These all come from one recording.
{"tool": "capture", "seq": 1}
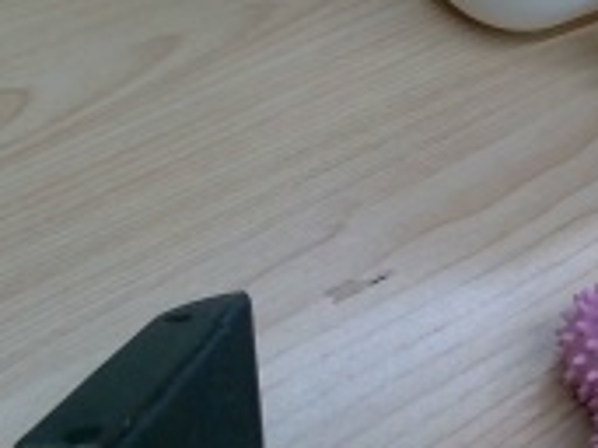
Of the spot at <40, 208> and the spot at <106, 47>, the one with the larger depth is the spot at <106, 47>.
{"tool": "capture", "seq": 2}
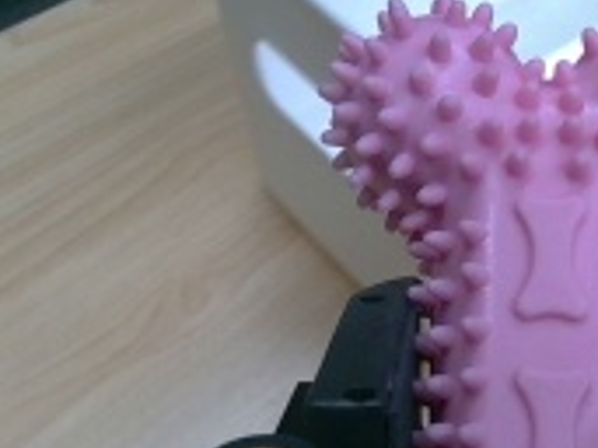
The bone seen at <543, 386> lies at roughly 3.1 inches from the camera.
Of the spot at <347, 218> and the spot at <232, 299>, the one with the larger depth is the spot at <232, 299>.
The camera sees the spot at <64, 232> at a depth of 13.5 inches.
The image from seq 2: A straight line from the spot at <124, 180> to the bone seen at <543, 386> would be 11.7 inches long.
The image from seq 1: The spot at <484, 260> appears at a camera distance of 8.6 inches.
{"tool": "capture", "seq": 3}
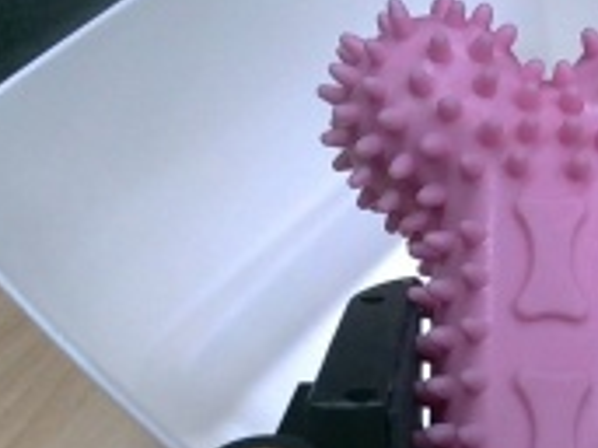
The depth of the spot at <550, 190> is 3.4 inches.
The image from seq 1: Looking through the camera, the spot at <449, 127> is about 9.9 inches away.
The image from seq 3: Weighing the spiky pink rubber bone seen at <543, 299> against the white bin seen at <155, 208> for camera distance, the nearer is the spiky pink rubber bone.
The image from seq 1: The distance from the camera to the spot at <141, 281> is 8.4 inches.
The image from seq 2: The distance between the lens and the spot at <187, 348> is 12.1 inches.
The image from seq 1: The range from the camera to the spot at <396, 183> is 9.2 inches.
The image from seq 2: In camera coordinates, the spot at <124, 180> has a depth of 14.0 inches.
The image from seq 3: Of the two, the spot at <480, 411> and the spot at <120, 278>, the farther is the spot at <120, 278>.
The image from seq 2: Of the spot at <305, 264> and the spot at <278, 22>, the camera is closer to the spot at <278, 22>.
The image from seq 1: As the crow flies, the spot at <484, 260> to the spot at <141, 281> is 3.7 inches.
